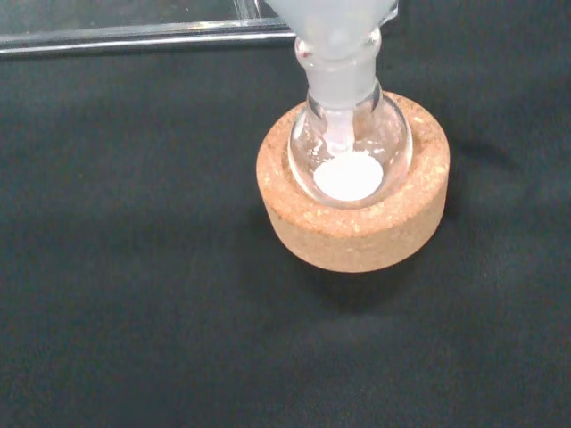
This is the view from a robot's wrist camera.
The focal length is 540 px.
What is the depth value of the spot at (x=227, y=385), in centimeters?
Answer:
20.2 cm
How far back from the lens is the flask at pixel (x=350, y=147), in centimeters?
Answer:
20.0 cm
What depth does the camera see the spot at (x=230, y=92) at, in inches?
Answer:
11.5 in
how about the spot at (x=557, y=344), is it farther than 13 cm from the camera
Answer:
Yes
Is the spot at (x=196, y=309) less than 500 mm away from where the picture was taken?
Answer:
Yes
